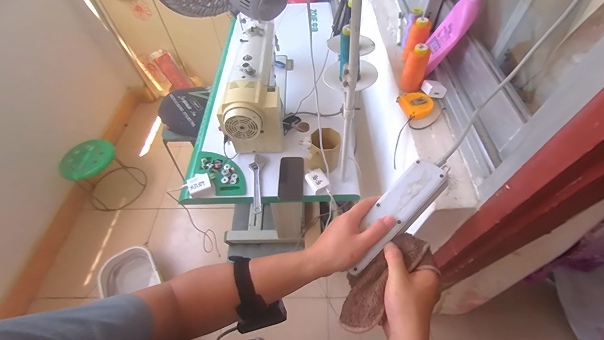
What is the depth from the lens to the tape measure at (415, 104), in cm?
65.3
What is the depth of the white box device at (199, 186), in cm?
78.6
